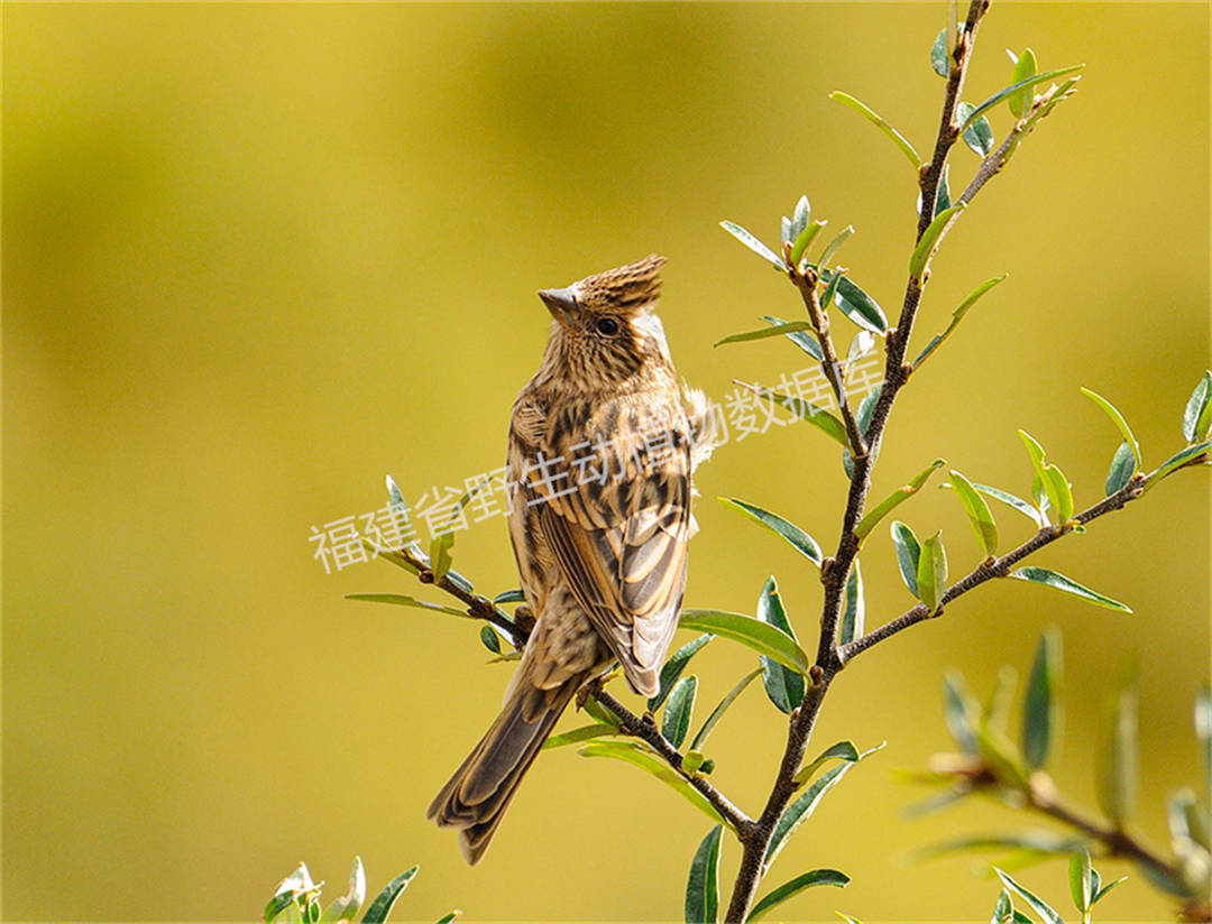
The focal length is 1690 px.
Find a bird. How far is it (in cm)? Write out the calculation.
Pixel: (587, 520)
Endpoints: (475, 860), (654, 255)
Apparent size = √((654 − 475)² + (860 − 255)²) = 631 px
Real size ≈ 15.2 cm
Depth = focal length × real size ÷ apparent size = 1690 × 15.2 ÷ 631 = 40.7 cm
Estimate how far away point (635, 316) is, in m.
0.443
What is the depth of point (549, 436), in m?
0.427
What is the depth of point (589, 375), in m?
0.443
